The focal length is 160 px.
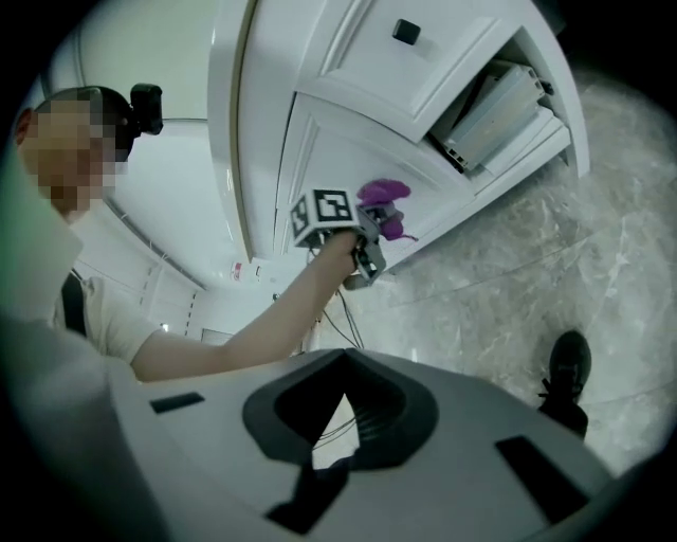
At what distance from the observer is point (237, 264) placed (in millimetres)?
1489

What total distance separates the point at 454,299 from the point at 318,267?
55.5cm

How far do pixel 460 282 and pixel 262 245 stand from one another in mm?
738

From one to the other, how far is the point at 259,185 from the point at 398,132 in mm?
305

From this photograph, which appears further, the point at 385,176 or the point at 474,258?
the point at 474,258

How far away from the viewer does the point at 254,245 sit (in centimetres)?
54.8

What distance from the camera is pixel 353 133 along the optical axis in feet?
0.726

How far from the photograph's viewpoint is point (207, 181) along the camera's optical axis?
779mm

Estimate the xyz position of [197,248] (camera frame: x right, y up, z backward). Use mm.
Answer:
(-1820, 275, -1604)

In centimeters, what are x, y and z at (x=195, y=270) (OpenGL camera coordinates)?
(-272.8, -0.8, -236.5)

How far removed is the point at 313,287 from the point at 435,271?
0.604 meters

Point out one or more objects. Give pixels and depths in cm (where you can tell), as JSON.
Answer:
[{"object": "drawer", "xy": [497, 106]}, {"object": "small red-and-white label", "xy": [237, 268], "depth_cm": 148.1}]

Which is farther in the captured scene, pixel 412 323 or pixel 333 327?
pixel 333 327

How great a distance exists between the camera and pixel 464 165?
10.22 inches

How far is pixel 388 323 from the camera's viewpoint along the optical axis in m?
0.852

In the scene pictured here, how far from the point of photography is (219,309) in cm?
347.8

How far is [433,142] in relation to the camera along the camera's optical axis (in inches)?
9.89

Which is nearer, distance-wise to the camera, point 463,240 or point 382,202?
point 382,202
